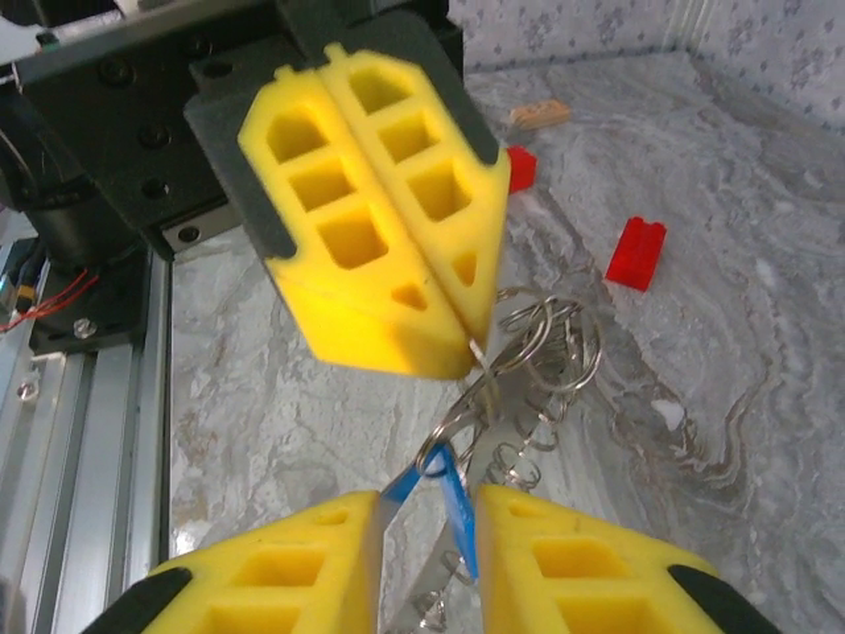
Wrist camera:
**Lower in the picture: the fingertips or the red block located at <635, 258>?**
the fingertips

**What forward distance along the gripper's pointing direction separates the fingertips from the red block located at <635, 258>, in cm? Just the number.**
29.8

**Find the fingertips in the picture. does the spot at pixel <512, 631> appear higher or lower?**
lower

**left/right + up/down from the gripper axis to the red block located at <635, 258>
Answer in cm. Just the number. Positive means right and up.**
(15.9, -5.2)

